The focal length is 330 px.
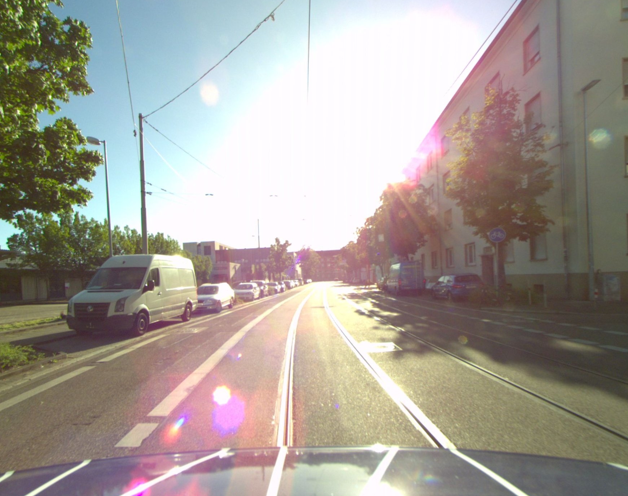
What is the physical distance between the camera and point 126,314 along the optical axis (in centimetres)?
853

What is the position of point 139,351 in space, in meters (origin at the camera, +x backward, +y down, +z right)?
(-7.53, 2.56, -4.37)

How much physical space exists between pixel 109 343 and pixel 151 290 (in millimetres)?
1872

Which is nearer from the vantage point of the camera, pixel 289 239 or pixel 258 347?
pixel 258 347

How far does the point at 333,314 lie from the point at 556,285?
10.3 meters

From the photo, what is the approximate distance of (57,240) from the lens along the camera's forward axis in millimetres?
31226

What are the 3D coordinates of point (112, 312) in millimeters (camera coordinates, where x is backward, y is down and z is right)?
(-8333, 1763, -5524)

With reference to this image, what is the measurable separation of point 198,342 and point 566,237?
15813 mm

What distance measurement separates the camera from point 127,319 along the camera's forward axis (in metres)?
8.45

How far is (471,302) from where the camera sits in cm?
1629

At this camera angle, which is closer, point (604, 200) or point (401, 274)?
point (604, 200)

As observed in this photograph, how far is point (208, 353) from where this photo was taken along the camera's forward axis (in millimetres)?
7111

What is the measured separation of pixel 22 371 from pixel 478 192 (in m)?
16.7

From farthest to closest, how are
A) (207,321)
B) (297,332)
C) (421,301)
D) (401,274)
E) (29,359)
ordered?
1. (401,274)
2. (421,301)
3. (207,321)
4. (297,332)
5. (29,359)

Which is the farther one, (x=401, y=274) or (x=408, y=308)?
(x=401, y=274)

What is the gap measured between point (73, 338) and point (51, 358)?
281 centimetres

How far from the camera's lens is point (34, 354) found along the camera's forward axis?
681cm

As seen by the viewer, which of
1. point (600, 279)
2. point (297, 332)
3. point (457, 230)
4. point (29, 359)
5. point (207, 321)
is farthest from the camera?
point (457, 230)

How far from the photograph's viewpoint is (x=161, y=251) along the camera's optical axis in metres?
50.5

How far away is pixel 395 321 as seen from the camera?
1192cm

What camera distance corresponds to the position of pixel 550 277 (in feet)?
53.8

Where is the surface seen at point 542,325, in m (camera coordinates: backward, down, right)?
(-9.98, 2.31, 6.52)

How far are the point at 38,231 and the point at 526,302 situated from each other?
41787 millimetres
